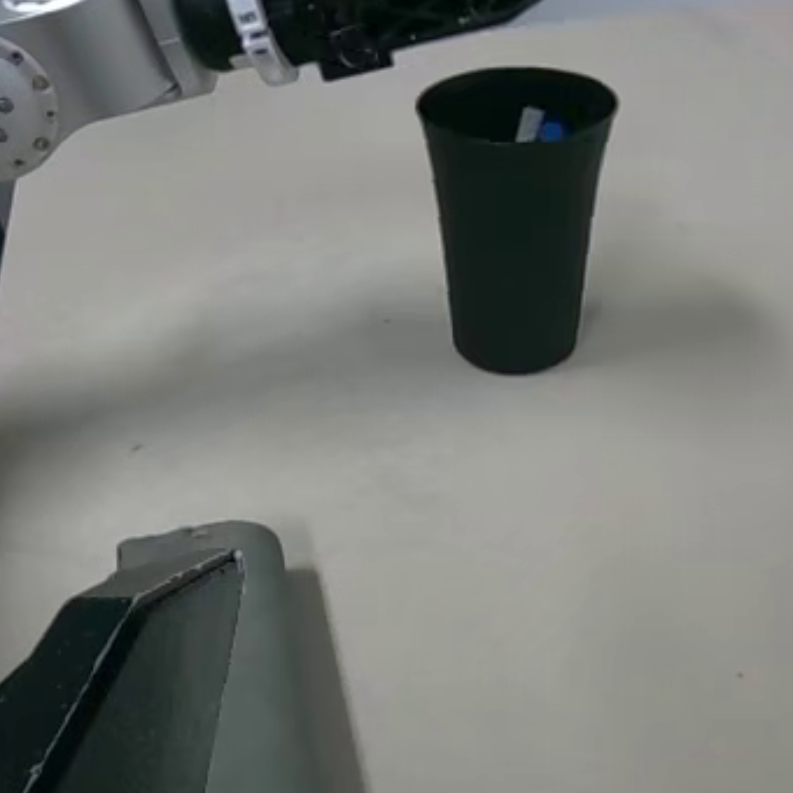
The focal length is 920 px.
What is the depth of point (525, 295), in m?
0.386
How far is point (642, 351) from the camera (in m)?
0.416
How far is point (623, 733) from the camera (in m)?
0.272
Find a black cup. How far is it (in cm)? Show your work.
Location: (502, 234)
Endpoints: (517, 68), (517, 372)
Apparent size = 372 - 68 = 304 px
Real size ≈ 12.9 cm
Depth = focal length · real size / apparent size = 920 · 12.9 / 304 = 39.0 cm
